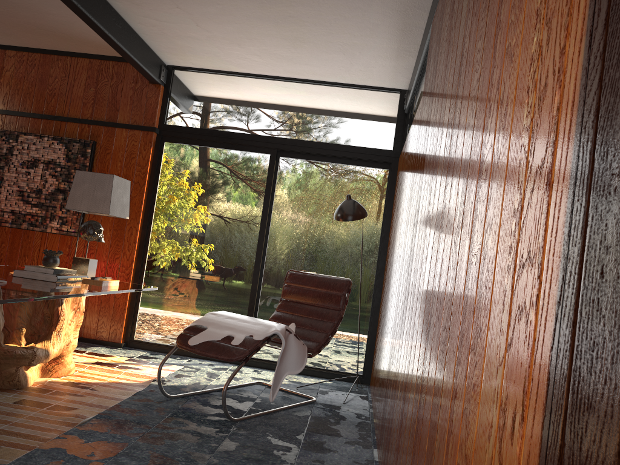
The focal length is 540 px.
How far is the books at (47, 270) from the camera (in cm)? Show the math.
Edges: (24, 268), (76, 272)
Real size ≈ 32.9 cm
Apparent size = sqrt((76 - 24)^2 + (272 - 268)^2) = 52 px
Distance from the camera = focal length * real size / apparent size = 540 * 32.9 / 52 = 341.7 cm
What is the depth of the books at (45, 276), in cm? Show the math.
Edges: (13, 273), (82, 280)
Real size ≈ 43.1 cm
Apparent size = sqrt((82 - 13)^2 + (280 - 273)^2) = 69 px
Distance from the camera = focal length * real size / apparent size = 540 * 43.1 / 69 = 337.3 cm
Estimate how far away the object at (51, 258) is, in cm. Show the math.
Edges: (43, 253), (63, 253)
Real size ≈ 12.5 cm
Apparent size = 63 - 43 = 20 px
Distance from the camera = focal length * real size / apparent size = 540 * 12.5 / 20 = 337.5 cm
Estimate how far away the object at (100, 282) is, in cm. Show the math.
Edges: (82, 281), (119, 281)
Real size ≈ 23.9 cm
Apparent size = 119 - 82 = 37 px
Distance from the camera = focal length * real size / apparent size = 540 * 23.9 / 37 = 348.8 cm
